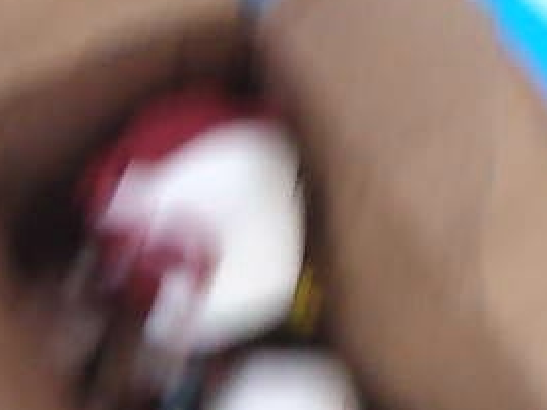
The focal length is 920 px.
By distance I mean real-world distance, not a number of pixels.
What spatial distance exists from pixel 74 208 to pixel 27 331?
0.218ft

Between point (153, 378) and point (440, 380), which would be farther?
point (153, 378)

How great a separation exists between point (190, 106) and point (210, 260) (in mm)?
50

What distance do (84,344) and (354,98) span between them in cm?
11.2

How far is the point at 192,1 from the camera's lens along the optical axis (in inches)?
10.88

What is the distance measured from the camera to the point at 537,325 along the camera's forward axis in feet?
0.786

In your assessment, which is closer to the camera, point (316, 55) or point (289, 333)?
point (316, 55)

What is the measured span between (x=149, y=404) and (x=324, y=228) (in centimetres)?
7.3

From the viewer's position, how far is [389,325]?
27.7 centimetres

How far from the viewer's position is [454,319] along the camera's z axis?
252mm

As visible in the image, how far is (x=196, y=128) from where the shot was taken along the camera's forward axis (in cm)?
28.3

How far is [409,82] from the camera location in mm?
264

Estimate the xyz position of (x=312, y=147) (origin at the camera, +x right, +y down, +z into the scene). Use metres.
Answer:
(0.011, -0.017, 0.283)

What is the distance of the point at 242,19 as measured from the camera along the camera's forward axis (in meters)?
0.286

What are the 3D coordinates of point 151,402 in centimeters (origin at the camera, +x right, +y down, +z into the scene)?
(-3.5, 5.8, 29.2)

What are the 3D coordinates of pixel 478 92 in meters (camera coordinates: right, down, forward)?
(0.058, -0.032, 0.259)

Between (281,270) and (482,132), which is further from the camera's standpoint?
(281,270)

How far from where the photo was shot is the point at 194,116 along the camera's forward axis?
28.6 cm

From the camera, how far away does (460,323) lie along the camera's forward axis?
25.0 cm

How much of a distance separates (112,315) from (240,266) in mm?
50

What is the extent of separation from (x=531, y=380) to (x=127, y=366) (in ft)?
0.407
